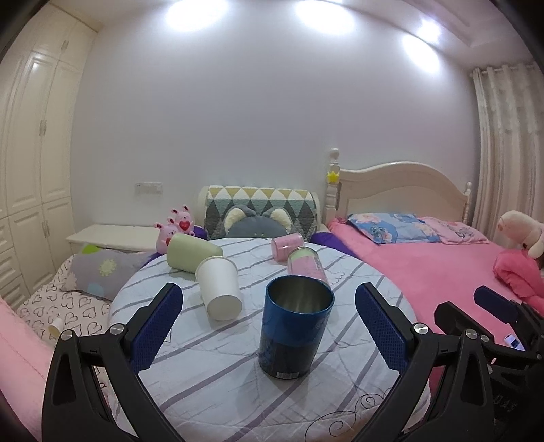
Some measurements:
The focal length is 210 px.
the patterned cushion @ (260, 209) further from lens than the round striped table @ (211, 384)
yes
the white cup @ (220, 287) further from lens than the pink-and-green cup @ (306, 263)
no
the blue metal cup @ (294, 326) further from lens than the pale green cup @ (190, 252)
no
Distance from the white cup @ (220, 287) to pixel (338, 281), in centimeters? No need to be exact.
25 cm or so.
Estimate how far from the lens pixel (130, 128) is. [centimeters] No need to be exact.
Approximately 119 cm.
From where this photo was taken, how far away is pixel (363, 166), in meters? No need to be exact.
It's 1.37 m away.
